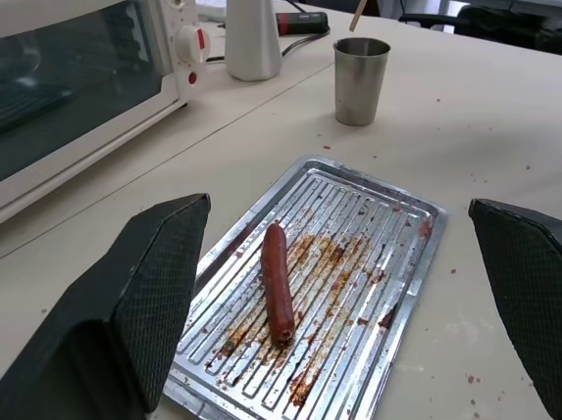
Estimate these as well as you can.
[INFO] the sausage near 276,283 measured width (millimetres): 16
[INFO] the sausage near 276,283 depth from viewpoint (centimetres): 25.5
